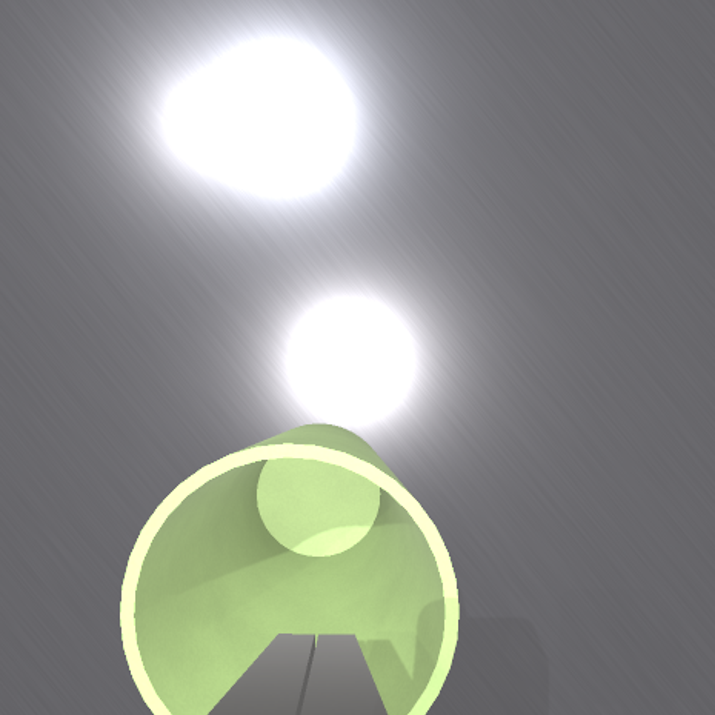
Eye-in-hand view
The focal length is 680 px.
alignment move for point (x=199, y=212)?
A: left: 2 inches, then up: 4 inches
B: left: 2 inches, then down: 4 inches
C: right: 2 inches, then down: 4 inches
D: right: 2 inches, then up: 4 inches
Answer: A
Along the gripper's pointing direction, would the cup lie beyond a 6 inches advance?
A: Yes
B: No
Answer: B
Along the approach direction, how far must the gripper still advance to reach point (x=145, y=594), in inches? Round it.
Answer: 1 inch
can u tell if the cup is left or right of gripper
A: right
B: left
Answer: B
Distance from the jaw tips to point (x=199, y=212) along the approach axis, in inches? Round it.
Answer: 5 inches
